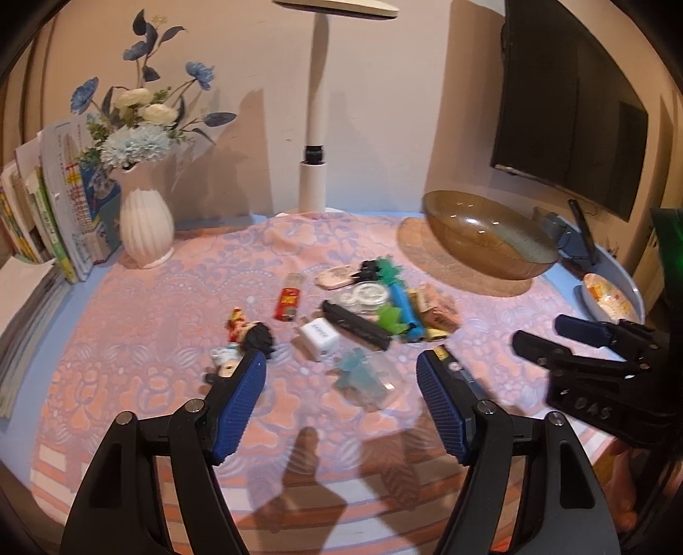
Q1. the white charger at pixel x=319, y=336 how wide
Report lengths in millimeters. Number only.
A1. 32

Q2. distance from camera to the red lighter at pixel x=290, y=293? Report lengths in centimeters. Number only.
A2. 30.0

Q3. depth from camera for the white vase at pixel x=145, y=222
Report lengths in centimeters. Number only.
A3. 29.2

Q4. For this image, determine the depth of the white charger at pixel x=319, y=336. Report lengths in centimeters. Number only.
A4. 23.3

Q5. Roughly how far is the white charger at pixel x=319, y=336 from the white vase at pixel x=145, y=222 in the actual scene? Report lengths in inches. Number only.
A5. 11.6

